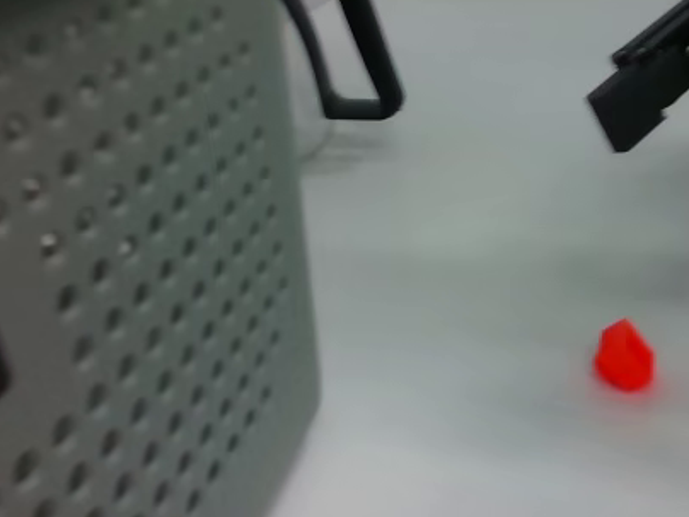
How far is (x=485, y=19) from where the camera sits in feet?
2.357

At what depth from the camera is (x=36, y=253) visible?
0.567 ft

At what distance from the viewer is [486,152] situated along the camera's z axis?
49.4 centimetres

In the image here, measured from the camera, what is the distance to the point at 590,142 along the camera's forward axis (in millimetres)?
491

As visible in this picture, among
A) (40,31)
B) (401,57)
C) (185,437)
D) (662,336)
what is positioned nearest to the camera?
(40,31)

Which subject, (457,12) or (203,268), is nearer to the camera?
(203,268)

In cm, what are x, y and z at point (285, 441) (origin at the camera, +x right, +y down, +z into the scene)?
(-1.5, 4.8, 27.6)

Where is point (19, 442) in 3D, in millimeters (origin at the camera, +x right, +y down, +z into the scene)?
(-52, 30, 171)

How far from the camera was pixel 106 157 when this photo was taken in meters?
0.189

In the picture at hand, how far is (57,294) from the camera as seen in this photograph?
178 millimetres

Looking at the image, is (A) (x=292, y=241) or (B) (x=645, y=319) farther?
(B) (x=645, y=319)

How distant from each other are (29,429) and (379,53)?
0.343 m

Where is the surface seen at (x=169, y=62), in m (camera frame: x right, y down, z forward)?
(-0.034, -0.039, 0.209)

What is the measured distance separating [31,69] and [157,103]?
3.9 cm

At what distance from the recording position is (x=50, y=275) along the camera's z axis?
0.176 m

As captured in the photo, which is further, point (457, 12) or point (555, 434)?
point (457, 12)

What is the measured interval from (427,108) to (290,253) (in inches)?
12.09

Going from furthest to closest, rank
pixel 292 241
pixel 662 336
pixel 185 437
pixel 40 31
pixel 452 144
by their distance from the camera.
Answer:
pixel 452 144 > pixel 662 336 > pixel 292 241 > pixel 185 437 > pixel 40 31

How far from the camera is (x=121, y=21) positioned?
0.192 m

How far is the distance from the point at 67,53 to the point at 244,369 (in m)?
0.094

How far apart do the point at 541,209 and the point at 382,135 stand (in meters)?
0.125

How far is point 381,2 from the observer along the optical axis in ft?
2.615

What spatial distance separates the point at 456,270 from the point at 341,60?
0.281 m
